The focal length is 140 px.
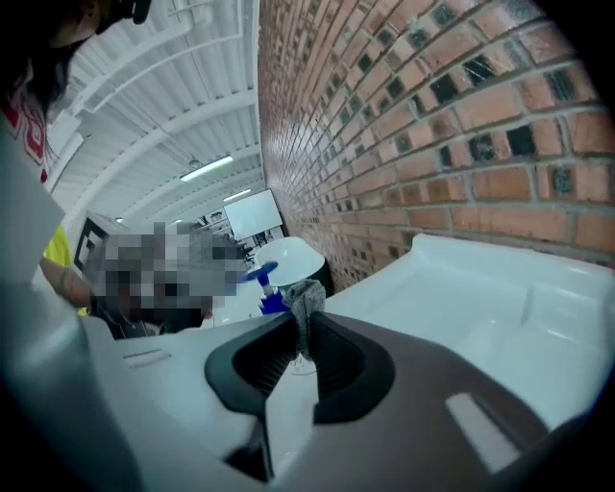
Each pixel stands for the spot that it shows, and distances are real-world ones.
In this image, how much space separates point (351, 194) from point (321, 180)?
257 mm

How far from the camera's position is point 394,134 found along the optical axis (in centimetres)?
26.5

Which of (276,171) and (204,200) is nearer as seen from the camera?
(276,171)

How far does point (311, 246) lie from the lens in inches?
61.89

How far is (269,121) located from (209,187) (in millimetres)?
3278

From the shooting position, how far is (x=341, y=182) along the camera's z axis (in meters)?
0.572

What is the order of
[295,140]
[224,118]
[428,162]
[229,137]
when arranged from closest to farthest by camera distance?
[428,162] < [295,140] < [224,118] < [229,137]

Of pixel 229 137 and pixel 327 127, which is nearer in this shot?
pixel 327 127

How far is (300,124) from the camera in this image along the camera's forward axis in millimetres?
665

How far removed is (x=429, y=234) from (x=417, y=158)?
183mm

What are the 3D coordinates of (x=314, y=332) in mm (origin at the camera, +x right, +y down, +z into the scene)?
(6, 63, 93)

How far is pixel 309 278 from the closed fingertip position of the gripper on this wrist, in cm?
94.7

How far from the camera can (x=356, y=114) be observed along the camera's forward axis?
0.333 metres

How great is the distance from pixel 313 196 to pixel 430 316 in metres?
0.889

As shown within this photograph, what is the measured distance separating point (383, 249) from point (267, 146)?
78.52 inches

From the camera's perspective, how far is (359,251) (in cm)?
65.7

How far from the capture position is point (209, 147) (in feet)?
7.136

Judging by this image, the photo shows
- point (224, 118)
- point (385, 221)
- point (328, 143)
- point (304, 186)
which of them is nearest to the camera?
point (385, 221)

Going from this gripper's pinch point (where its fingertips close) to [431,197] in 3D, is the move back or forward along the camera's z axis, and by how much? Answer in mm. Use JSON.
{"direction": "forward", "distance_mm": 146}

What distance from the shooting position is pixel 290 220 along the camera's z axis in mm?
2187

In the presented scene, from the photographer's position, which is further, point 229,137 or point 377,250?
point 229,137

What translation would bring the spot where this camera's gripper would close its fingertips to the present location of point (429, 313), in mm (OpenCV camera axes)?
(205, 61, 72)

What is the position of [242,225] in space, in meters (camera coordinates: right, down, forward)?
(-1.358, -0.381, 2.959)

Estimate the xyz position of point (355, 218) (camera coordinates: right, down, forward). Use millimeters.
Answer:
(208, -104, 593)

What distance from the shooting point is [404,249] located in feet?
1.288

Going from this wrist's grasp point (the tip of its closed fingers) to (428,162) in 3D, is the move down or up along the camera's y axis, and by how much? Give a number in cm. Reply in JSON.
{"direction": "up", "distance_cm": 22.1}

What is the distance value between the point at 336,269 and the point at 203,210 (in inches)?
175.97
